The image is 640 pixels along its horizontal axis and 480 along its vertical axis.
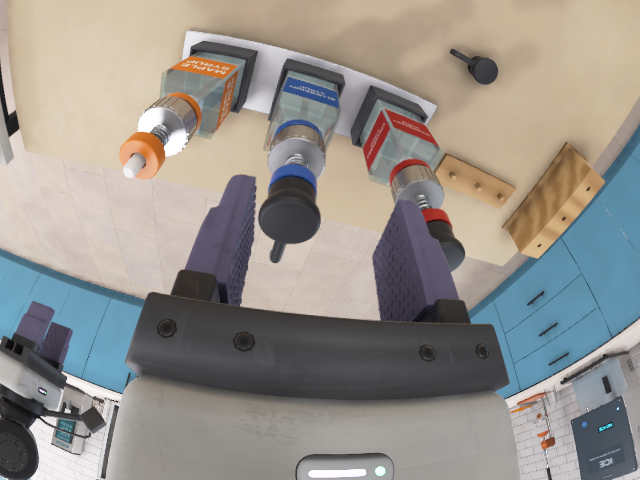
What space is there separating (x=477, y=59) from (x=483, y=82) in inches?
1.18

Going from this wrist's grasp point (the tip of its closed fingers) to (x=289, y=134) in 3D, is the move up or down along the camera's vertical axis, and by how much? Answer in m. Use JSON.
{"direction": "up", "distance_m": 0.066}

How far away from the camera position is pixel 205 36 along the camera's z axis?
27.4 cm

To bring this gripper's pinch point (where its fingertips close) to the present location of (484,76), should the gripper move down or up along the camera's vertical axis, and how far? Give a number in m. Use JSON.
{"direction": "up", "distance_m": 0.190}

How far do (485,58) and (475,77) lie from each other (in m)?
0.028

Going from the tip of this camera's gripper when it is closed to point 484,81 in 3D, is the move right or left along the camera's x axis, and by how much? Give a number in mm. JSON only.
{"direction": "right", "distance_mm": 201}

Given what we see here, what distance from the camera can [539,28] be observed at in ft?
0.789

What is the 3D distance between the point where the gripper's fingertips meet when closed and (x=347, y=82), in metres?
0.266

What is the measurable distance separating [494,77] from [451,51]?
63 mm

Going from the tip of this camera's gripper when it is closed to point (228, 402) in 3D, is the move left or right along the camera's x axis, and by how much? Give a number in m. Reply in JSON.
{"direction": "left", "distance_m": 0.018}

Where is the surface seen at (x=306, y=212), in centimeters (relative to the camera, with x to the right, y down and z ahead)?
(-0.7, -1.5, 16.0)

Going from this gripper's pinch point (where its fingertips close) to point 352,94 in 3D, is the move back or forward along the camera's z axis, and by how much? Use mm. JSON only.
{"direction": "forward", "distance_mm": 203}

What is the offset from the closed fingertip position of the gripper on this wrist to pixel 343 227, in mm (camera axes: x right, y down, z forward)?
(122, -56, 1412)

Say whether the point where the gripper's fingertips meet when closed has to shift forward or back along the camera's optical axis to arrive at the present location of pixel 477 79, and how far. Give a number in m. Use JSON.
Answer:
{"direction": "forward", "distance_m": 0.157}

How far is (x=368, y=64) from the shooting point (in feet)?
1.018

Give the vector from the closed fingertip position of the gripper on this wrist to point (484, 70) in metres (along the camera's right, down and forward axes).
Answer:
(0.197, -0.195, 0.147)

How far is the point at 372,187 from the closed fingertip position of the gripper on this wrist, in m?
0.332

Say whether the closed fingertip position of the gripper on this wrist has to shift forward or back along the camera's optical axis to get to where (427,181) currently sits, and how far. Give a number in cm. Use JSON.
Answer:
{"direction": "forward", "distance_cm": 8.9}

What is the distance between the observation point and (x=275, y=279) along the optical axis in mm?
1879

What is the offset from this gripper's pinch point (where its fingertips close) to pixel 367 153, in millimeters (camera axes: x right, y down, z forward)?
(50, -84, 174)
